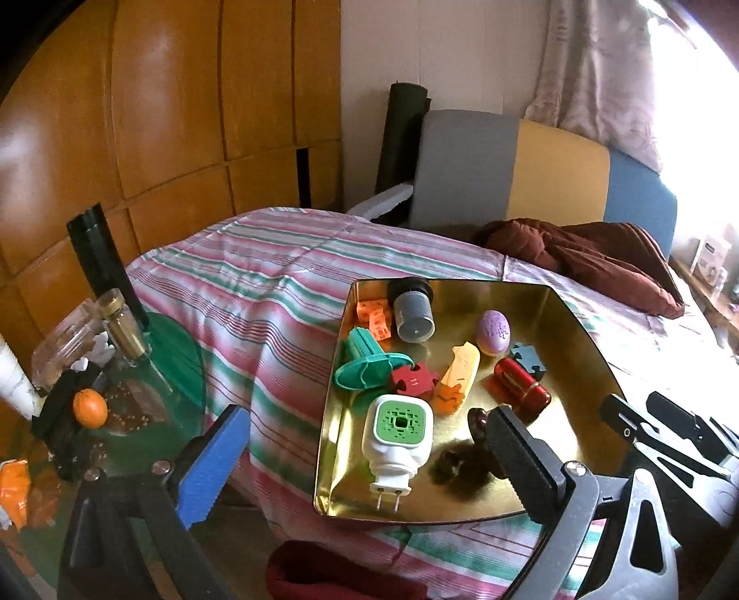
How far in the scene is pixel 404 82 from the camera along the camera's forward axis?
0.983 m

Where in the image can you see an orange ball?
(90, 409)

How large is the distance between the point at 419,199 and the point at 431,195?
2.06 inches

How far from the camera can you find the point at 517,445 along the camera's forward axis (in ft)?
0.261

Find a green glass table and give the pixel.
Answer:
(178,342)

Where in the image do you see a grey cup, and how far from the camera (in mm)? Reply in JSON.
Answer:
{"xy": [414, 314], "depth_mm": 309}

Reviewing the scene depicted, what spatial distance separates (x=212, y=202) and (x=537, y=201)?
113.6 centimetres

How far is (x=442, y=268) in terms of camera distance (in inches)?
18.62

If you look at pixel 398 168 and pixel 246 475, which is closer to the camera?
pixel 246 475

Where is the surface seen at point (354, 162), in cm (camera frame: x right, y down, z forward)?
(-6.6, -86.5, 136.1)

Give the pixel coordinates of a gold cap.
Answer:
(121, 325)

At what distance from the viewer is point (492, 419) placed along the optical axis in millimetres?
102

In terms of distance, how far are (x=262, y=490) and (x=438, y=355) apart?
0.232m

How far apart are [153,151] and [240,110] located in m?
0.362

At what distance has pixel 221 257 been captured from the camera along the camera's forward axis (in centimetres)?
52.8

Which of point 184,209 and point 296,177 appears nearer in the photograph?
point 184,209

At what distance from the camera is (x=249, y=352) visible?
32.0 centimetres

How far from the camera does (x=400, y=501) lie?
192 mm

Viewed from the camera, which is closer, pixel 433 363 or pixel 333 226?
pixel 433 363

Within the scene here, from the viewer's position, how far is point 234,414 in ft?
0.318

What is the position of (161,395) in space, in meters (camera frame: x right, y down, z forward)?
(-0.245, 0.087, 0.264)
